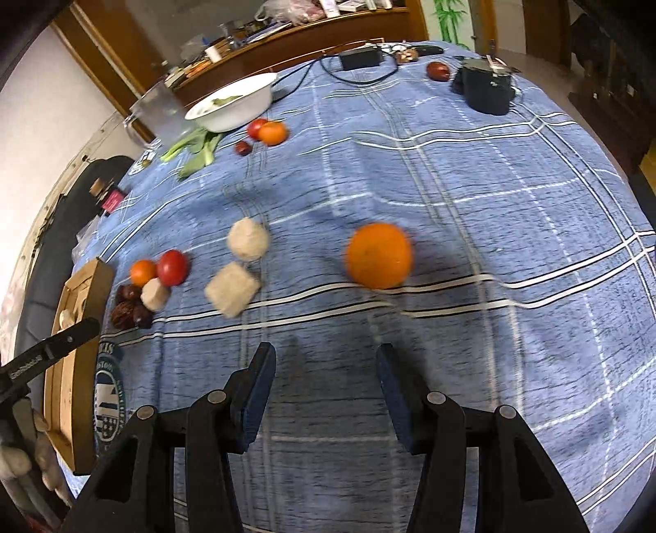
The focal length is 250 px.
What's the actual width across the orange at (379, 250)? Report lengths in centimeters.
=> 3.5
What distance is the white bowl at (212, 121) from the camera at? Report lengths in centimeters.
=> 27.5
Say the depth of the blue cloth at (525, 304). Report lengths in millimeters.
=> 105
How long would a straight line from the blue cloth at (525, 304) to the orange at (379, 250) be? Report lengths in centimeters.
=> 8.9
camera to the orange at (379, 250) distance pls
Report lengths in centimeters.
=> 12.1
